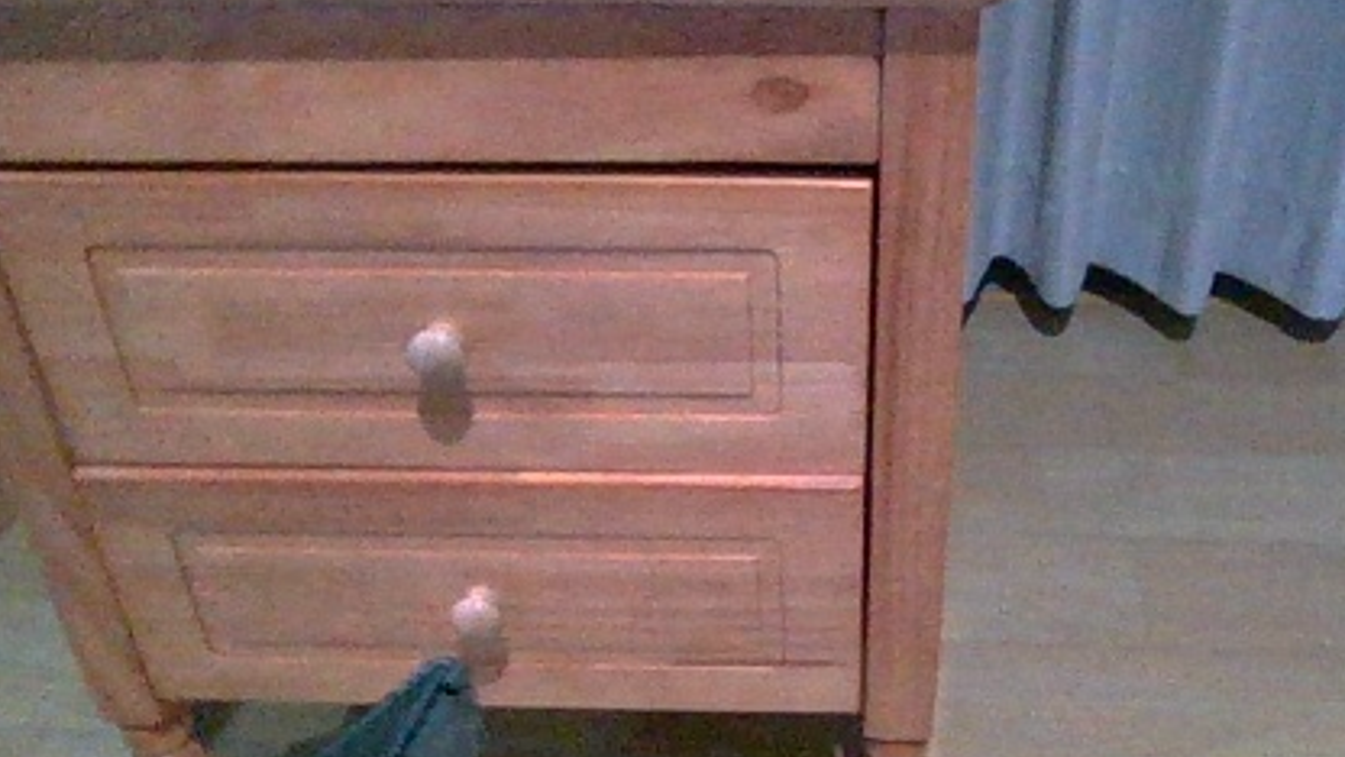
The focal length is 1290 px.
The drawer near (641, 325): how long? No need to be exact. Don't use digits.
thirty-eight centimetres
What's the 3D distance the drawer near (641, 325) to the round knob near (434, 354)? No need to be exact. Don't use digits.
nine centimetres
